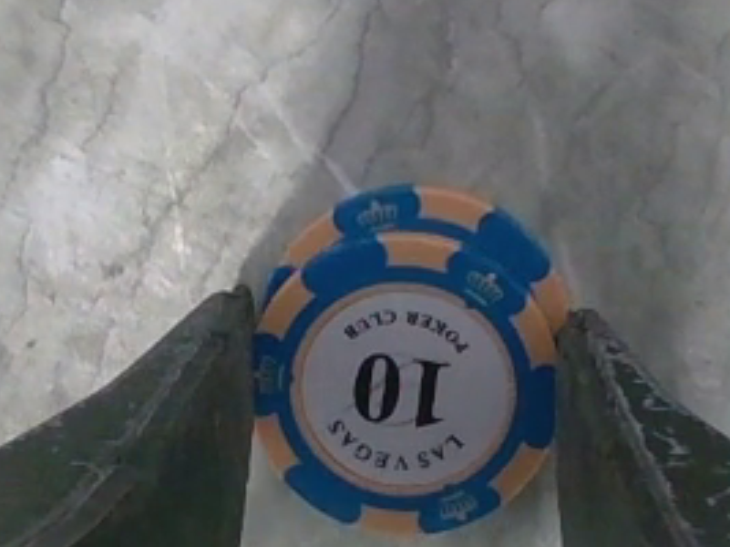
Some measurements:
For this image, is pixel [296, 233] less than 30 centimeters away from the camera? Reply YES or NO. YES
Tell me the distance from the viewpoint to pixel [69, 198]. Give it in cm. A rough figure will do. approximately 15 centimeters
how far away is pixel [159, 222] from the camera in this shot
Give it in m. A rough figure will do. approximately 0.15 meters
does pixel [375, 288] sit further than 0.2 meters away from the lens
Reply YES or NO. NO
